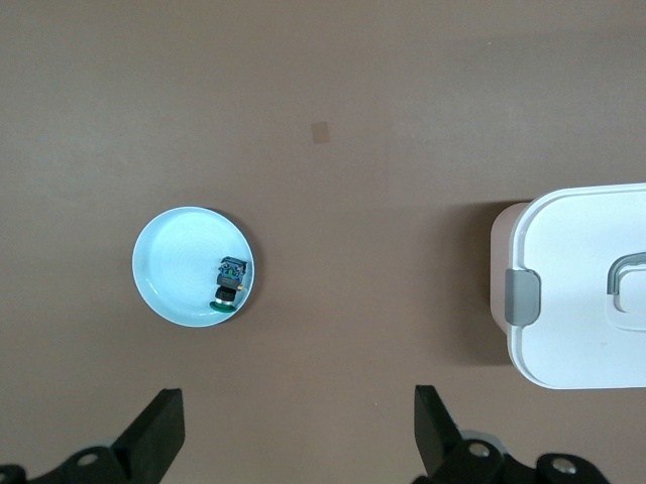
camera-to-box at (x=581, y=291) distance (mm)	437
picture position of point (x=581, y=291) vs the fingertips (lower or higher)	higher
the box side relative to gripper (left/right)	right
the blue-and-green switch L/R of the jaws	left
